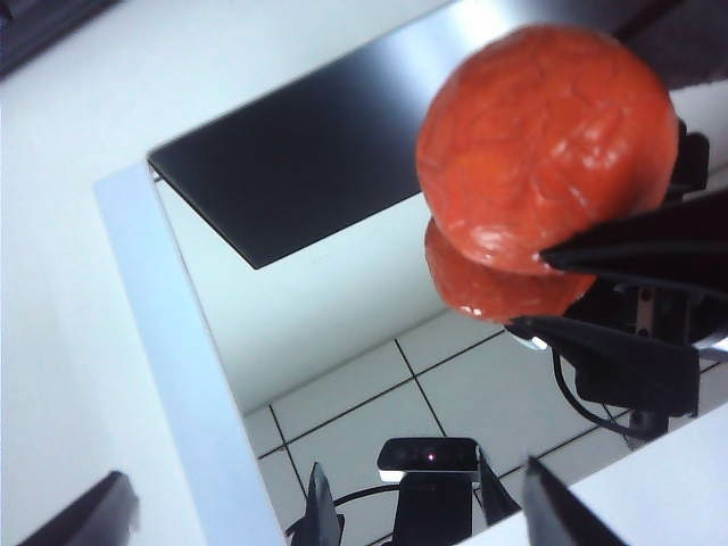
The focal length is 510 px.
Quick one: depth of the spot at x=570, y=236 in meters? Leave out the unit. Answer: 0.140
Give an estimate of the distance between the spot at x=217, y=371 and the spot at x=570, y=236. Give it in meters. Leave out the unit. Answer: 0.134
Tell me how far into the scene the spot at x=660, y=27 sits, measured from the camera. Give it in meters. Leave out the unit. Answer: 0.154
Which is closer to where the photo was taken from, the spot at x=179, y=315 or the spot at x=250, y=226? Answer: spot at x=179, y=315
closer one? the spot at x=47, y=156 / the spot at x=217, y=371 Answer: spot at x=217, y=371
